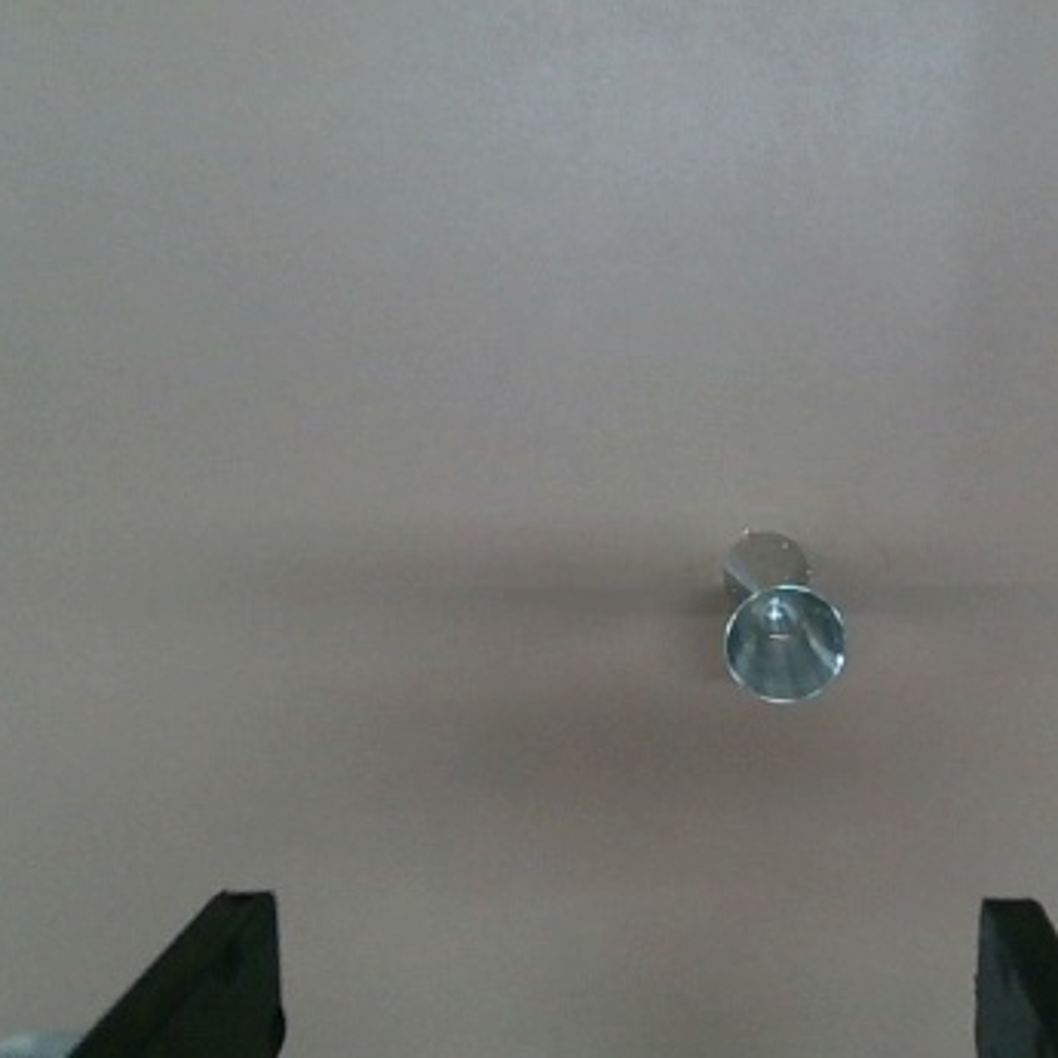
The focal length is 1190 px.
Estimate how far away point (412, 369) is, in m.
0.55
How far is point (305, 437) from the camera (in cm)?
55.3
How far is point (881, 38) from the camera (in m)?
0.53
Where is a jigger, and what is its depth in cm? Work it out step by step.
Position in the image: (783, 630)
Opposite edges: (731, 617), (841, 617)
Apparent size = 841 - 731 = 110 px
Actual size ≈ 4.4 cm
Depth = focal length * actual size / apparent size = 1190 * 4.4 / 110 = 47.6 cm
